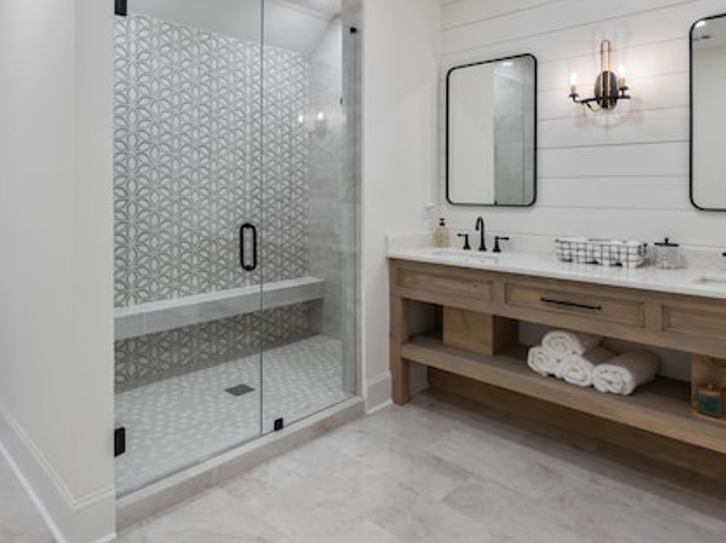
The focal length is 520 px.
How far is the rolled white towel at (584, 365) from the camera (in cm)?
249.8
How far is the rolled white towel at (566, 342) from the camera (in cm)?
257.4
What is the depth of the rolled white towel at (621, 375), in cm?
239.3
